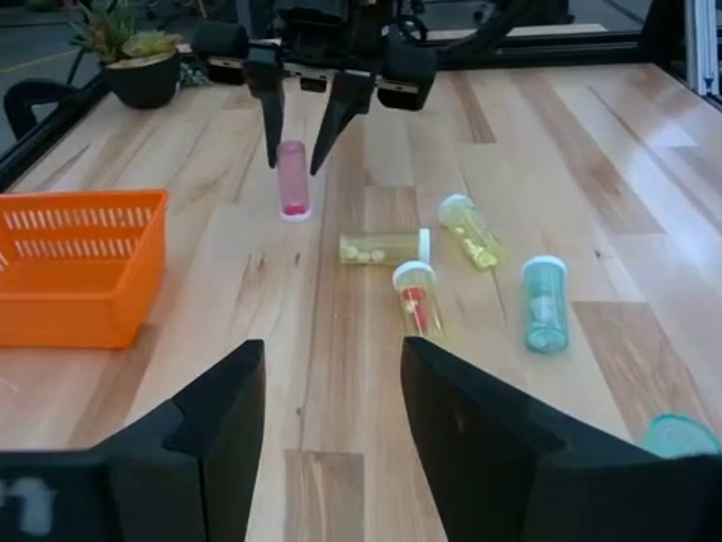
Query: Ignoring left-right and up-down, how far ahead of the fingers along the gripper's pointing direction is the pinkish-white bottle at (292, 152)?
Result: Looks like 298 mm.
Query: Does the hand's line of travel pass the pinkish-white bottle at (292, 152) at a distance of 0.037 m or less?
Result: yes
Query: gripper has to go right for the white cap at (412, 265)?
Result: yes
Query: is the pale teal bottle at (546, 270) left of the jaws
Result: no
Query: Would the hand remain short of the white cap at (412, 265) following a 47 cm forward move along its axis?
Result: no
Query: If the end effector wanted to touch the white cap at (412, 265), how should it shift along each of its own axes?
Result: The hand-frame displacement from the fingertips to the white cap at (412, 265) is 65 mm to the right, 44 mm down and 198 mm forward.
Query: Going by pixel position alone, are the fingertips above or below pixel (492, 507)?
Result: In the image, the fingertips are above pixel (492, 507).
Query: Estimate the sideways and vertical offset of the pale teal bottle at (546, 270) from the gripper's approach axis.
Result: Move the gripper 147 mm to the right and 44 mm down.
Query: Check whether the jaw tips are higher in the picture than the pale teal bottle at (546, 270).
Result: No.
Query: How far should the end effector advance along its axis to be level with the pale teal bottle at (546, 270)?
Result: 190 mm along the approach axis.
